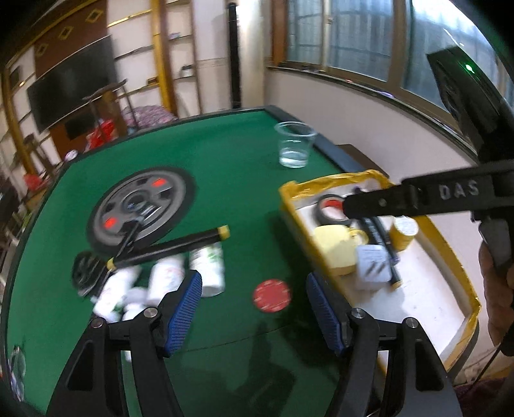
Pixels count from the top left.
What's the minimum gripper opening that fits around the red disc at <271, 295>? Measure in centimetres.
4.2 centimetres
What's the range from the camera to the black marker? Measure in centimetres.
19.3 centimetres
Which one is deeper in the image, the white charger or the yellow-rimmed tray?
the yellow-rimmed tray
